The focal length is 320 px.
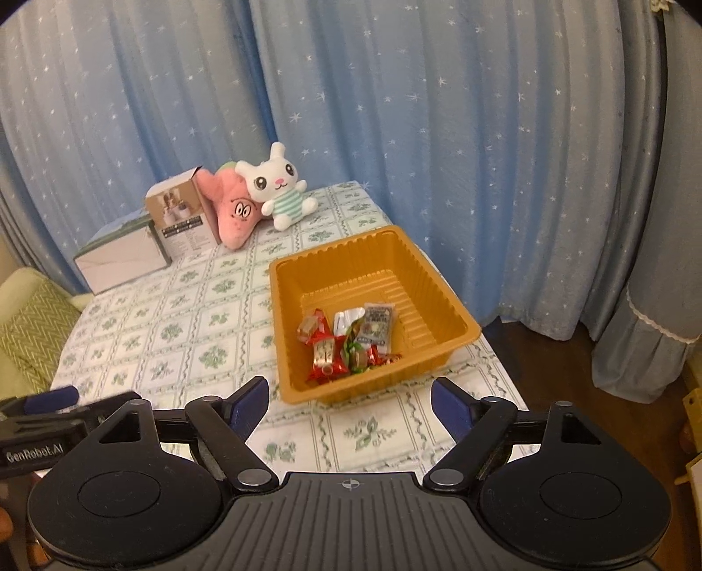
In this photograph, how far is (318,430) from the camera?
349 millimetres

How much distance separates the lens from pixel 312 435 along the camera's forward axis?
345 millimetres

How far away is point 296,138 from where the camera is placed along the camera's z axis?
80.1 centimetres

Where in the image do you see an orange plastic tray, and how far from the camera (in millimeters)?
(443, 302), 381 millimeters

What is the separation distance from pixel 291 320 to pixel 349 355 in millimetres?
104

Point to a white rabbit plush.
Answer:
(278, 186)

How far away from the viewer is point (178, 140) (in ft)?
2.729

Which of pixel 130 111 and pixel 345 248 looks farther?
pixel 130 111

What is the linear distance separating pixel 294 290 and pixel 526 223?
35.42 inches

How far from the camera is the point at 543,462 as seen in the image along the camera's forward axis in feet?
0.182

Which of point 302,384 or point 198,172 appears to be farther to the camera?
point 198,172

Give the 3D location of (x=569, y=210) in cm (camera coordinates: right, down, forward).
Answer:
(73.5, -31.2, 88.8)

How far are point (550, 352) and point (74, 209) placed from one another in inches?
83.05

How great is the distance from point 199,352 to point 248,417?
433 mm

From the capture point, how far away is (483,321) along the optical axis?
1306mm

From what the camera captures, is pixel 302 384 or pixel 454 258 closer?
pixel 302 384

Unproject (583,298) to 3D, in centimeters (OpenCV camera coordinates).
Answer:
(90.8, -2.3, 104.6)

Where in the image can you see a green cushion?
(30, 320)

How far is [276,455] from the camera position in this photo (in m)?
0.332

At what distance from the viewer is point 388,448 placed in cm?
31.7
